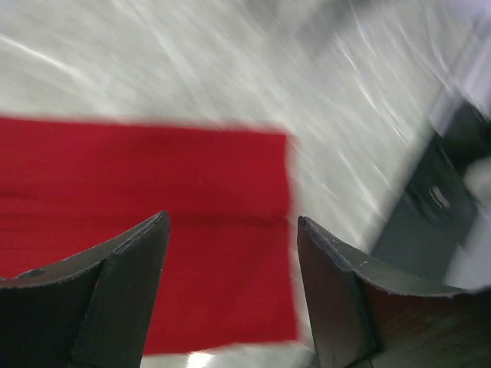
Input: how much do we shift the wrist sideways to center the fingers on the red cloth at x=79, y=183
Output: Something like 161 millimeters left.
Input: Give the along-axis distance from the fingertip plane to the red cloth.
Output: 109 millimeters forward.
